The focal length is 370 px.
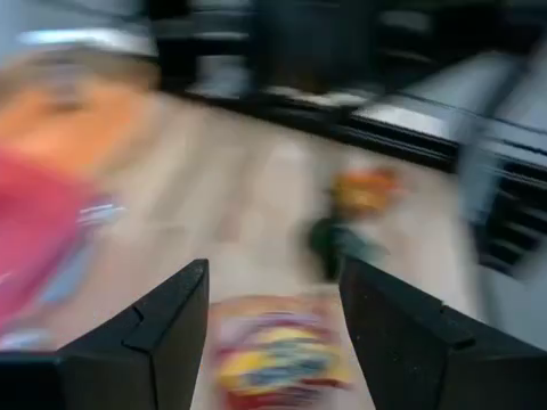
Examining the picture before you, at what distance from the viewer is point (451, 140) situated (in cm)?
67.0

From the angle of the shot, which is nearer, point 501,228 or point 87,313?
point 87,313

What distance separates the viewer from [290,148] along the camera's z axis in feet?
2.008

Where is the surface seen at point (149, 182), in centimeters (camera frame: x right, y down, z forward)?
(-16.9, -3.0, 49.1)

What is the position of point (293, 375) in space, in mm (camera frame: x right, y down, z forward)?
(16, 142, 307)

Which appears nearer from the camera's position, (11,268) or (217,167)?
(11,268)

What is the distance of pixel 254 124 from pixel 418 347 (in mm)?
600

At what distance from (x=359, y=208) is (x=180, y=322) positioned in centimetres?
47.4

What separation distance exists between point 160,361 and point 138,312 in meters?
0.013

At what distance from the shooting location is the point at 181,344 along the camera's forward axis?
0.241 ft

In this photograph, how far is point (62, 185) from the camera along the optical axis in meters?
0.388

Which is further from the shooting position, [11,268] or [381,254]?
[381,254]

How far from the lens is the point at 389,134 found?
2.179ft

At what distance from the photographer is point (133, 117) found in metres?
0.586

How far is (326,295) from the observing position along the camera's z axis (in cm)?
41.3

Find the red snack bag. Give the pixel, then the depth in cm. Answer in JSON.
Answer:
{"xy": [285, 352], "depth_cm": 31.8}

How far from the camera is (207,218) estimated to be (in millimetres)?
467

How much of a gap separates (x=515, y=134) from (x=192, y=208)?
0.654 m
